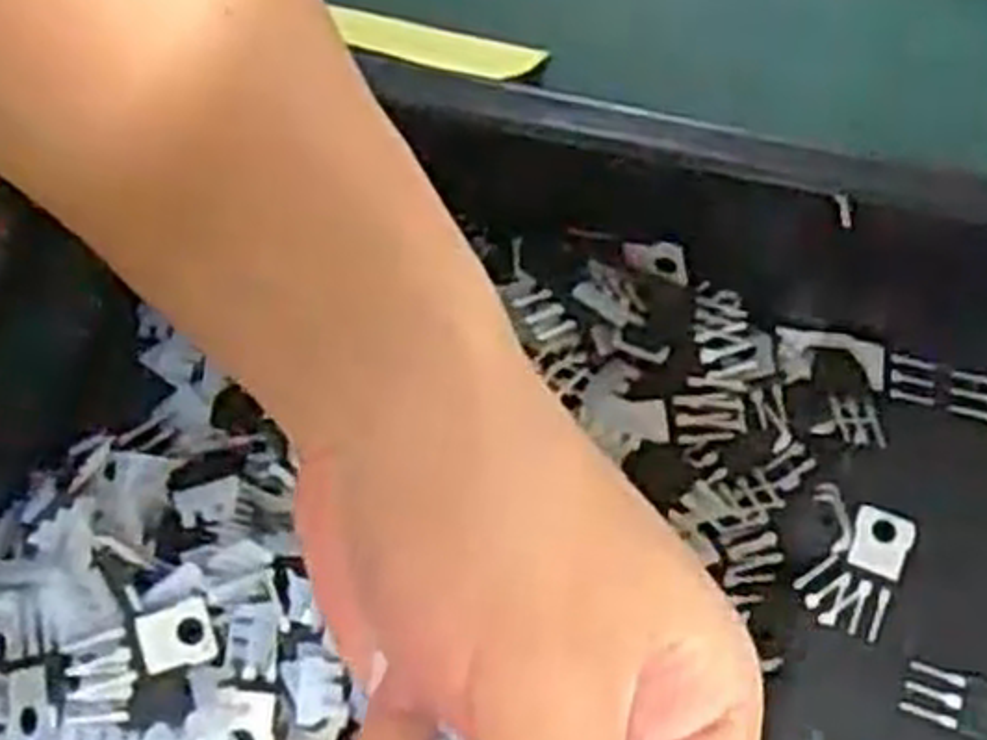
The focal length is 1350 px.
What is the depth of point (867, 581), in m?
0.356
